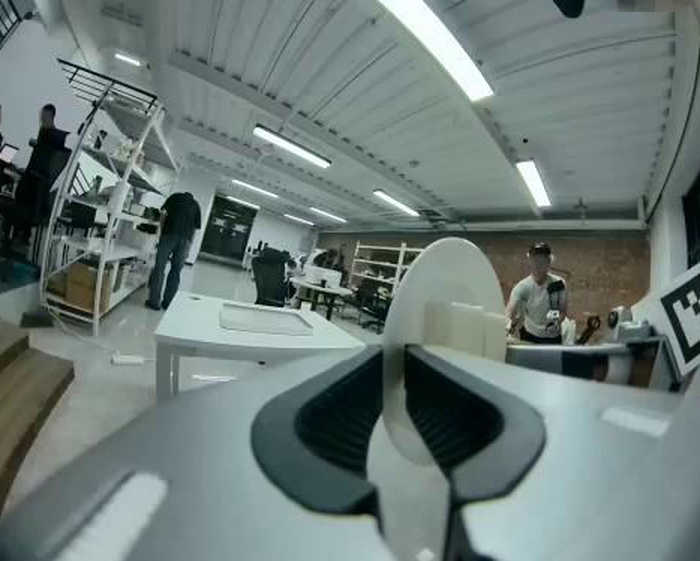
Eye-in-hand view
> Tell me how far into the scene the point at (520,143) sits, measured from the camera.
approximately 1.68m
> Which is nearer in depth, the point at (553,267) or the point at (317,323)?
the point at (317,323)
> Of the point at (498,129) and the point at (357,156), which lies nearer to the camera?
the point at (498,129)
> Give me the depth of the point at (424,188).
approximately 3.64m
> Work out how far the point at (423,122) is from the camera's viewpoint.
approximately 1.96m
